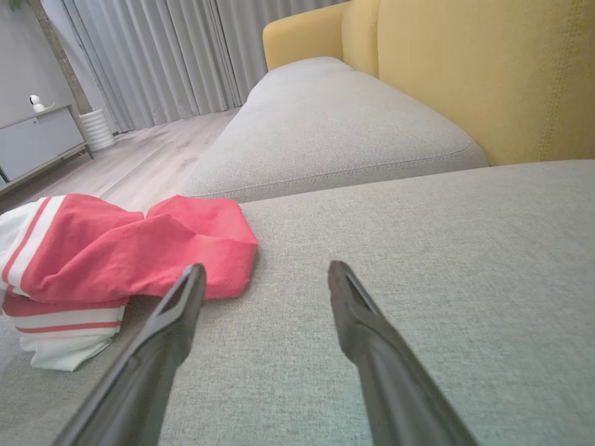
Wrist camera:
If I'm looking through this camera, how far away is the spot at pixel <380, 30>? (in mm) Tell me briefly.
Seen from the camera, the spot at pixel <380, 30> lies at a depth of 1317 millimeters.
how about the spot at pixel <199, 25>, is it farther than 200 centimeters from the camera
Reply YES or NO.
YES.
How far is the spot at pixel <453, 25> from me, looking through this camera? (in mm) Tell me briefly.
The spot at pixel <453, 25> has a depth from the camera of 662 millimeters.
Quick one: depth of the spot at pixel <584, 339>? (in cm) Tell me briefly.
Measured from the camera, the spot at pixel <584, 339> is 15.8 centimeters away.
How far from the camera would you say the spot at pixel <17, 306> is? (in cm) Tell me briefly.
In camera coordinates, the spot at pixel <17, 306> has a depth of 17.4 centimeters.
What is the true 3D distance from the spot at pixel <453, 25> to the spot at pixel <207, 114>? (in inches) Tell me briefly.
Going straight from the spot at pixel <453, 25> to the spot at pixel <207, 114> covers 126.4 inches.
